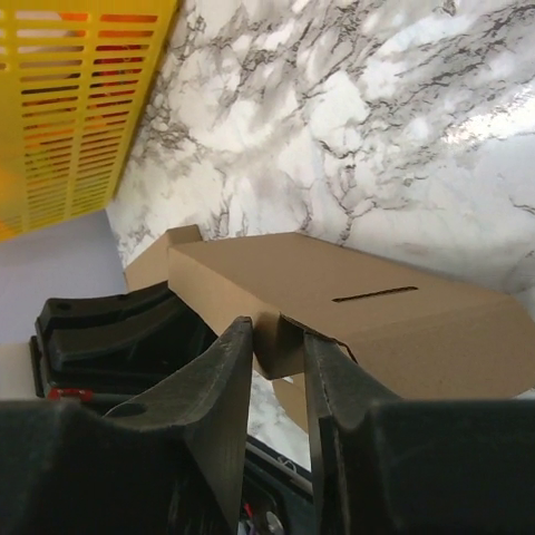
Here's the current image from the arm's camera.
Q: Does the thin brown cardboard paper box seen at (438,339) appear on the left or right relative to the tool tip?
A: right
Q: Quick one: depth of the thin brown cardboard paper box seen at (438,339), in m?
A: 0.143 meters
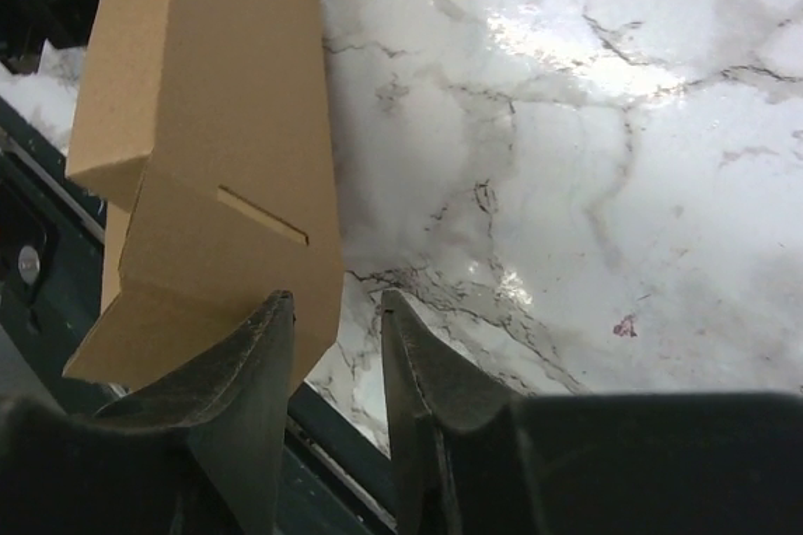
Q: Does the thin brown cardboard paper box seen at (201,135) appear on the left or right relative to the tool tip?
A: left
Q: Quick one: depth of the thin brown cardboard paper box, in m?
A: 0.137 meters
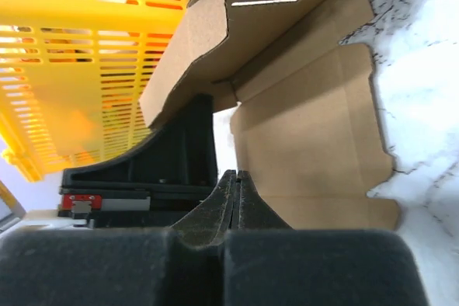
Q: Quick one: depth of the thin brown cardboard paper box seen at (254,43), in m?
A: 0.200 meters
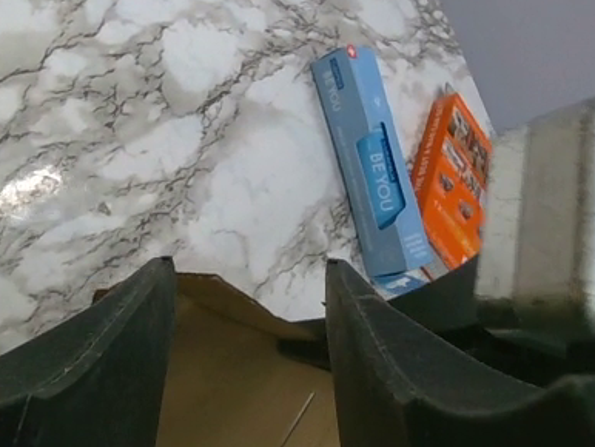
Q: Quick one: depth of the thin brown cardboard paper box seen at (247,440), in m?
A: 0.268 meters
